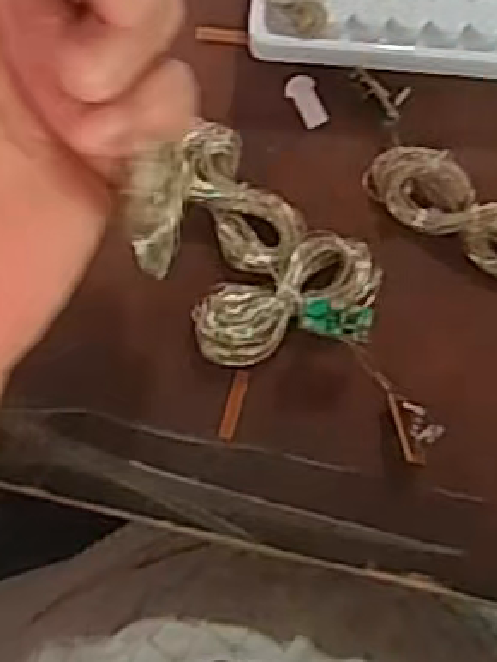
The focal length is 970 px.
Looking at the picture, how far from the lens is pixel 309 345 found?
31.3cm

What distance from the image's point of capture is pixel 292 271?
0.303m

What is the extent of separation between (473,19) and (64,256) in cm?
15.3

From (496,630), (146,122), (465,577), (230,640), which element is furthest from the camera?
(496,630)

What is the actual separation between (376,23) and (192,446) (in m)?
0.144

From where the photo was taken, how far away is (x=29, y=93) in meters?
0.218

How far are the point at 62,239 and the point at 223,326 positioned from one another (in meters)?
0.093

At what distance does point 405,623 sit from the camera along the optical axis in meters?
0.370

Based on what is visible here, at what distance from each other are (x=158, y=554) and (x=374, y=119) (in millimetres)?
200

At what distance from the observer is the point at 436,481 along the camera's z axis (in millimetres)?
315

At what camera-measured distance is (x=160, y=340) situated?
31.3cm

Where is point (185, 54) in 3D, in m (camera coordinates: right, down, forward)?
(-0.021, -0.091, 0.313)

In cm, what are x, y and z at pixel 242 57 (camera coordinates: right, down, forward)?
(-0.2, -8.9, 31.3)

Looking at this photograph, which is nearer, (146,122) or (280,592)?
(146,122)

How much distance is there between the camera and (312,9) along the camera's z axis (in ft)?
0.947

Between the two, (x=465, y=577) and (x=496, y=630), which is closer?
(x=465, y=577)

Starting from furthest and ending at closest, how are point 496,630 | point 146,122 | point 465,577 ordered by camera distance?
point 496,630 > point 465,577 > point 146,122

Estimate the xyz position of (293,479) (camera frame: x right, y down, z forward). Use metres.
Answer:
(0.014, 0.047, 0.316)

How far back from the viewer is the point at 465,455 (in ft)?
1.031

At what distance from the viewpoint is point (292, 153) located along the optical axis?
315mm

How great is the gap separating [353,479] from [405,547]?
0.026m

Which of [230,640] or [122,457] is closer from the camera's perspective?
[122,457]

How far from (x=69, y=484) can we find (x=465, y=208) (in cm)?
15.2
